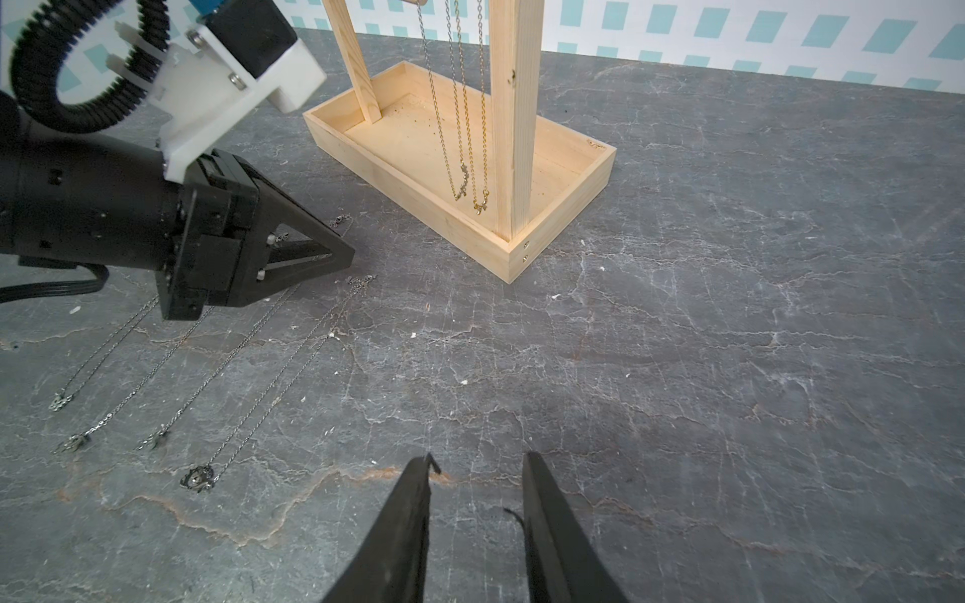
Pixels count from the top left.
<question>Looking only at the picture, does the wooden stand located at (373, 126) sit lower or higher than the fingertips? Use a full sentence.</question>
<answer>The wooden stand located at (373, 126) is higher in the picture.</answer>
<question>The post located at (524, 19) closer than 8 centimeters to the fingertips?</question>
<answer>no</answer>
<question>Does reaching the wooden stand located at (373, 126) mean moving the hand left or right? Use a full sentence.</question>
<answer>The wooden stand located at (373, 126) is positioned to the gripper's left.</answer>
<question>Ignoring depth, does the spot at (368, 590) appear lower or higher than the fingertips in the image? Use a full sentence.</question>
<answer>The spot at (368, 590) is lower in the image.</answer>
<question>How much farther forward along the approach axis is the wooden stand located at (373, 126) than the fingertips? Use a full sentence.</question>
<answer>The axial distance from the jaws to the wooden stand located at (373, 126) is 40.2 centimeters.</answer>
